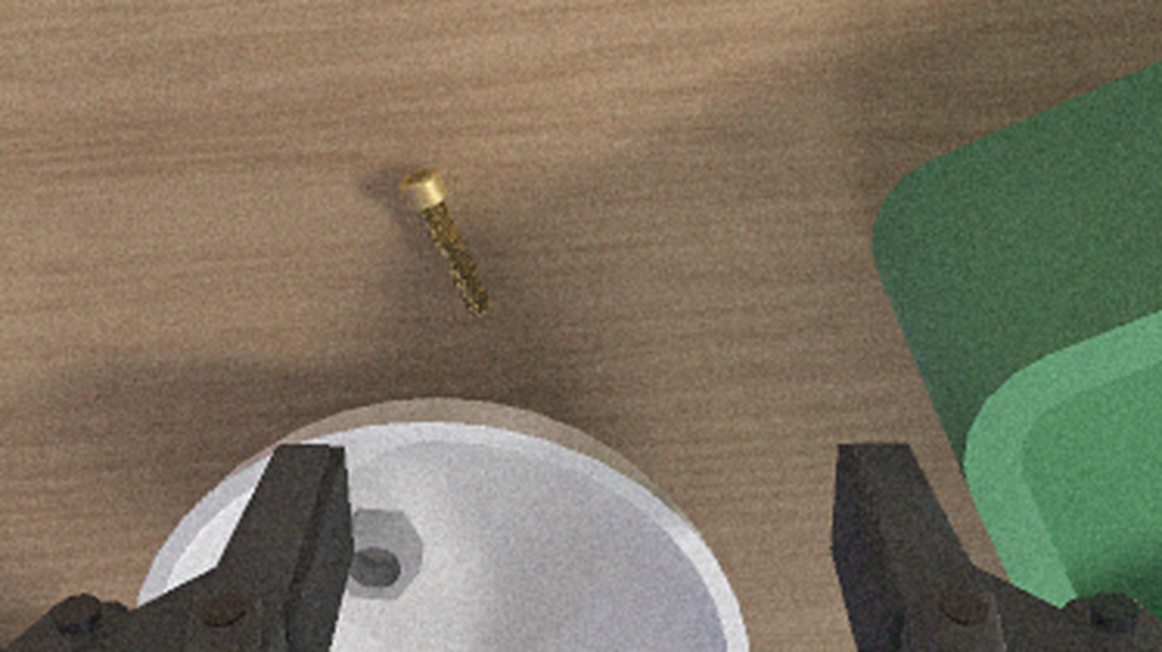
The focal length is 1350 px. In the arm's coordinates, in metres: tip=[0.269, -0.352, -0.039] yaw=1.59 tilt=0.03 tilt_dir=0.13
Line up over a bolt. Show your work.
Bolt: at (442, 228)
Where the gripper would land: (588, 328)
Offset right in the image ≈ -0.021 m
Offset up in the image ≈ 0.020 m
Image right, in the arm's axes = (cos(yaw), sin(yaw)) = (cos(1.59), sin(1.59)) = (-0.019, 1.000)
Image up, in the arm's axes = (-sin(yaw), cos(yaw)) = (-1.000, -0.019)
Move = offset right * image right + offset up * image up = -0.021 * (-0.019, 1.000) + 0.020 * (-1.000, -0.019) = (-0.020, -0.021) m
New position = tip + move = (0.269, -0.352) + (-0.020, -0.021) = (0.249, -0.373) m
Distance to move = sqrt((-0.020)^2 + (-0.021)^2) = 0.029 m
Lined up before the move (within 0.02 m)? 0.029 >= 0.02, so no
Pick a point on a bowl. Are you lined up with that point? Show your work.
Bowl: at (507, 572)
Where the gripper would land: (588, 328)
Offset right in the image ≈ -0.014 m
Offset up in the image ≈ -0.045 m
Image right, in the arm's axes = (cos(yaw), sin(yaw)) = (cos(1.59), sin(1.59)) = (-0.019, 1.000)
Image up, in the arm's axes = (-sin(yaw), cos(yaw)) = (-1.000, -0.019)
Move = offset right * image right + offset up * image up = -0.014 * (-0.019, 1.000) + (-0.045) * (-1.000, -0.019) = (0.045, -0.013) m
New position = tip + move = (0.269, -0.352) + (0.045, -0.013) = (0.314, -0.365) m
Distance to move = sqrt(0.045^2 + (-0.013)^2) = 0.047 m
Lined up (within 0.02 m)? 0.047 >= 0.02, so no
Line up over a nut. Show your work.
Nut: at (389, 538)
Where the gripper would land: (588, 328)
Offset right in the image ≈ -0.032 m
Offset up in the image ≈ -0.031 m
Image right, in the arm's axes = (cos(yaw), sin(yaw)) = (cos(1.59), sin(1.59)) = (-0.019, 1.000)
Image up, in the arm's axes = (-sin(yaw), cos(yaw)) = (-1.000, -0.019)
Move = offset right * image right + offset up * image up = -0.032 * (-0.019, 1.000) + (-0.031) * (-1.000, -0.019) = (0.032, -0.031) m
New position = tip + move = (0.269, -0.352) + (0.032, -0.031) = (0.301, -0.383) m
Distance to move = sqrt(0.032^2 + (-0.031)^2) = 0.045 m
Lined up before the move (within 0.02 m)? 0.045 >= 0.02, so no
